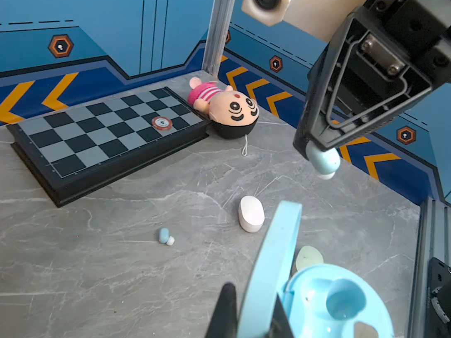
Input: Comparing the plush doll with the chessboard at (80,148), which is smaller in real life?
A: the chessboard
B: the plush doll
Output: B: the plush doll
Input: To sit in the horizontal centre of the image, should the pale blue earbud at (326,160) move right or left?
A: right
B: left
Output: B: left
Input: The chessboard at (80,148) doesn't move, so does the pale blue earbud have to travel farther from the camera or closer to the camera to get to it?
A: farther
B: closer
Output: A: farther
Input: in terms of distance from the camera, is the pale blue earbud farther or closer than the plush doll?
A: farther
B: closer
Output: B: closer
